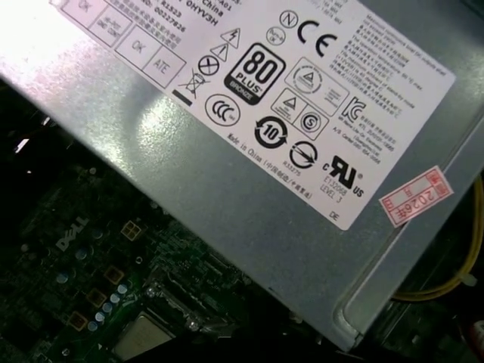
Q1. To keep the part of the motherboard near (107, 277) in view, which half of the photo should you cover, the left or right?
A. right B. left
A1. A

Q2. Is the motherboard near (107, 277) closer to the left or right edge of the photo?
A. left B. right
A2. A

